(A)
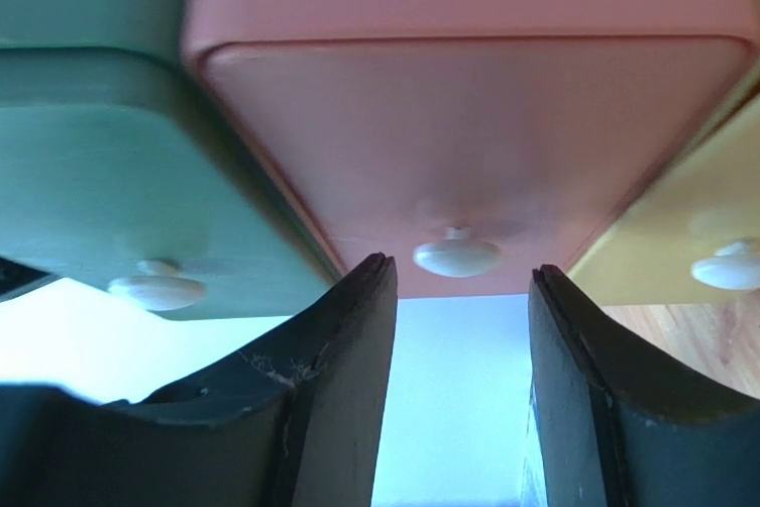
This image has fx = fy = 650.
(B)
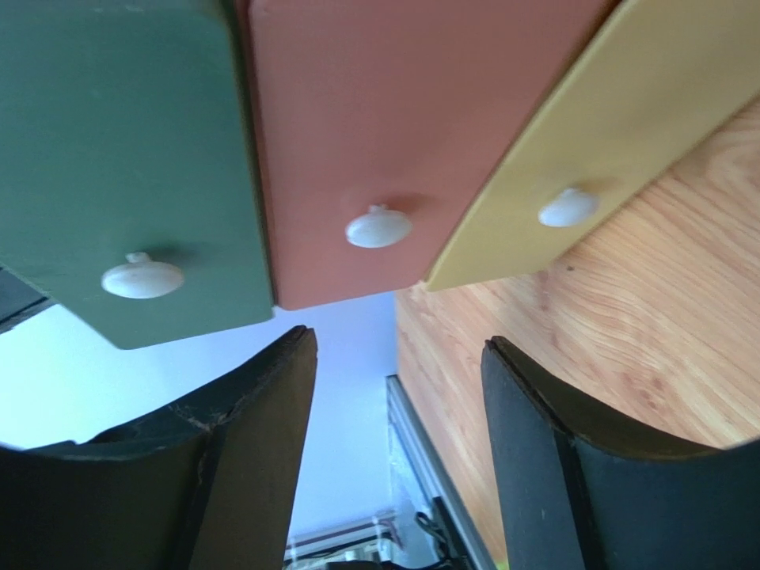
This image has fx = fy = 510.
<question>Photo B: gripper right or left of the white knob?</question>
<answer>right</answer>
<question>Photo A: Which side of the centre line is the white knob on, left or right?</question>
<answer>right</answer>
